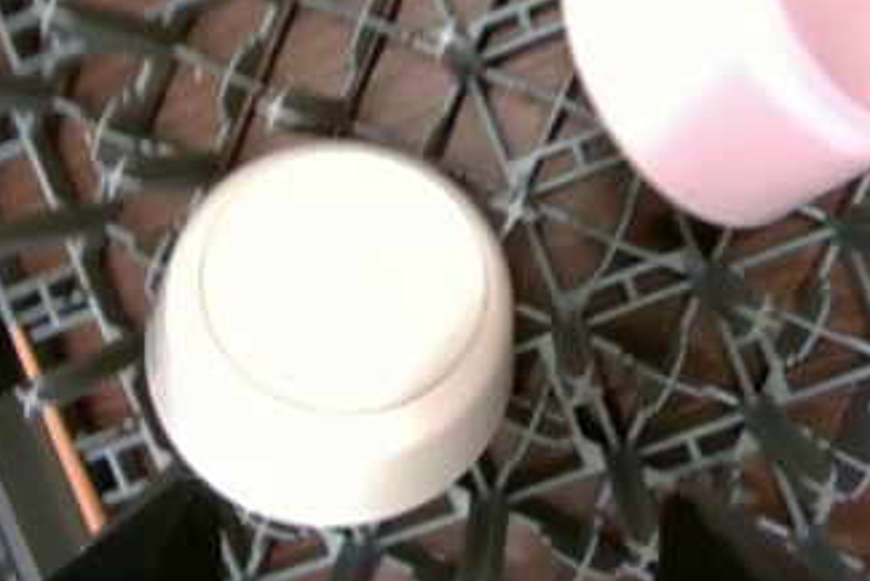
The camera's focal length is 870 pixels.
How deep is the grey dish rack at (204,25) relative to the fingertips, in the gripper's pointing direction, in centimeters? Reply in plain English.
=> For the fingertips to be even with the grey dish rack at (204,25), the arm must advance 26.5 centimeters.
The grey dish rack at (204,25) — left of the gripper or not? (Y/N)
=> Y.
